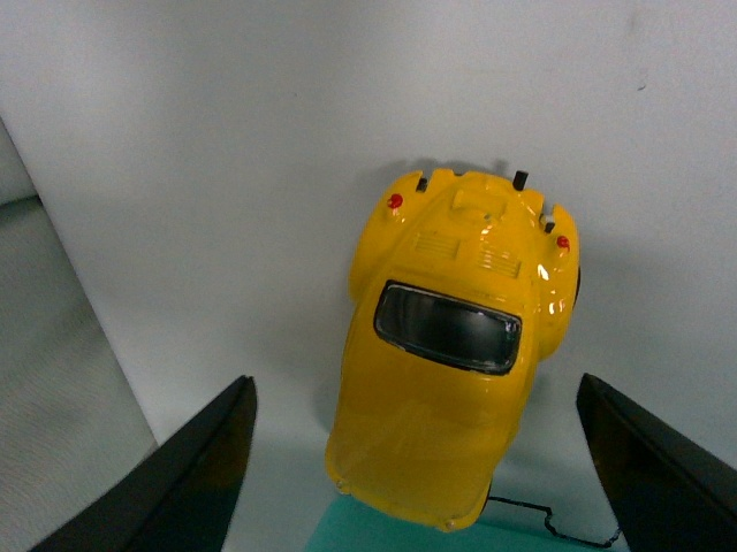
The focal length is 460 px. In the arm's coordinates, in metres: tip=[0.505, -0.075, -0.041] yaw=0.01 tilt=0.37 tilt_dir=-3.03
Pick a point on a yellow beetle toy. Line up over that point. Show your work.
Yellow beetle toy: at (449, 358)
Spot straight below the gripper: (408, 379)
Offset right in the picture ≈ 0.009 m
Offset up in the picture ≈ 0.016 m
Picture right, in the arm's axes = (cos(yaw), sin(yaw)) = (cos(0.01), sin(0.01)) = (1.000, 0.010)
Picture up, in the arm's axes = (-sin(yaw), cos(yaw)) = (-0.010, 1.000)
Move = offset right · picture right + offset up · picture up = 0.009 · (1.000, 0.010) + 0.016 · (-0.010, 1.000) = (0.009, 0.016) m
Goal = tip + move = (0.505, -0.075) + (0.009, 0.016) = (0.514, -0.059) m
Distance to move = √(0.009² + 0.016²) = 0.018 m
Already lined up (within 0.02 m)? 0.018 < 0.02, so yes
